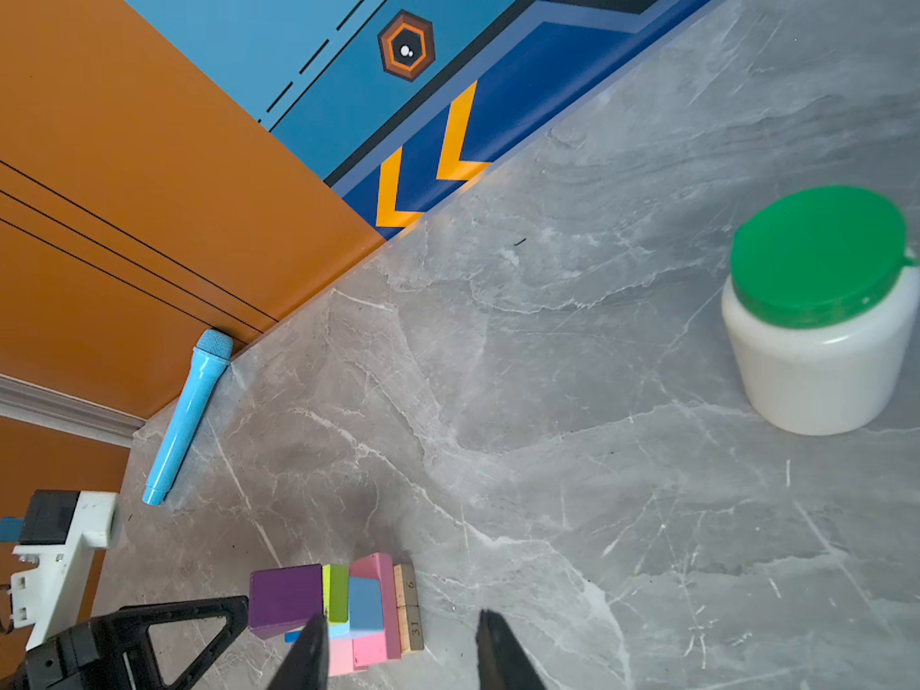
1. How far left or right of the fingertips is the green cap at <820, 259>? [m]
Should be 0.125 m to the right.
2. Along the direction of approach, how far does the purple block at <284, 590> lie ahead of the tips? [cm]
About 11.9 cm.
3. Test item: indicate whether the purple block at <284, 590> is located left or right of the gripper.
I'd say left.
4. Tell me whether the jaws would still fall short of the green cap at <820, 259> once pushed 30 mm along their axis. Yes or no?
yes
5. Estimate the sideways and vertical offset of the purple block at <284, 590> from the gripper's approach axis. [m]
You'd move 0.067 m to the left and 0.130 m down.
